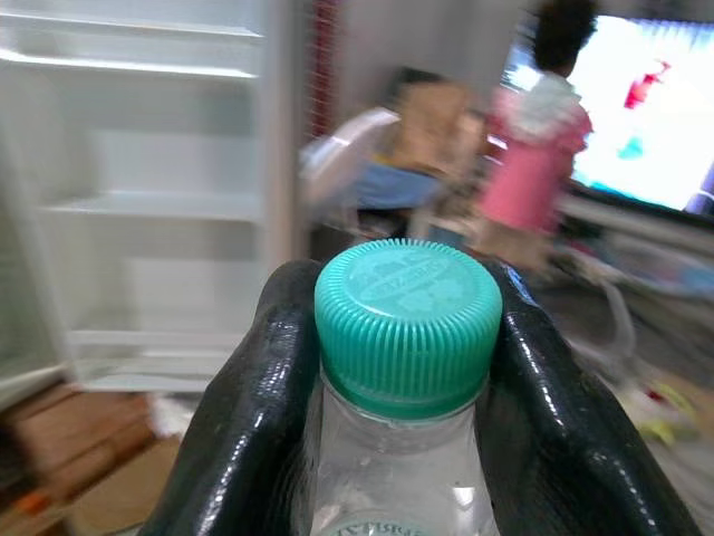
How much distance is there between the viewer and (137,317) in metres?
0.85

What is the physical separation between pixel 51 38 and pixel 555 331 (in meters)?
0.69

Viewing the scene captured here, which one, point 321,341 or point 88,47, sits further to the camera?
point 88,47

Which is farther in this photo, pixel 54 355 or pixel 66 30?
pixel 54 355

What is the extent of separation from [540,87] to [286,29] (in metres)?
0.94

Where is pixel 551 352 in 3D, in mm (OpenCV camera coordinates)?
(28, 13, 64)

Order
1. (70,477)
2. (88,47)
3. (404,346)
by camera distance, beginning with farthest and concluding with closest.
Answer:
(70,477) → (88,47) → (404,346)

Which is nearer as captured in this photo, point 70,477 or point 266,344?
point 266,344

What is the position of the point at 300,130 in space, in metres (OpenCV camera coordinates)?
(-0.079, -0.188, 0.635)

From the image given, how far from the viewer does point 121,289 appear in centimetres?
81.7

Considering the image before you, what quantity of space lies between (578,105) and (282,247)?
0.95 m

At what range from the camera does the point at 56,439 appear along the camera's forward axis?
831 millimetres

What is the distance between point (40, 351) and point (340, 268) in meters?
1.08

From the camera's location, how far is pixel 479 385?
0.07 meters

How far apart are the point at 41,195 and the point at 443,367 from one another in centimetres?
74.0

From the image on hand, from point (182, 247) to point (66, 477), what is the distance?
508 mm

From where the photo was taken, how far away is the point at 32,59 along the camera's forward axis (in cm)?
55.6

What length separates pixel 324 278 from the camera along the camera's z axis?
0.244ft

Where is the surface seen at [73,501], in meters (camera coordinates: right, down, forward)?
(-0.559, 0.475, 0.874)

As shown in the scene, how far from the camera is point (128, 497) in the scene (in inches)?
34.58

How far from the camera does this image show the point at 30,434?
2.745 ft

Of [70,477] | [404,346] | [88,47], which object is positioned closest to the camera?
[404,346]

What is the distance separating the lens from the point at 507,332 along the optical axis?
0.229 ft
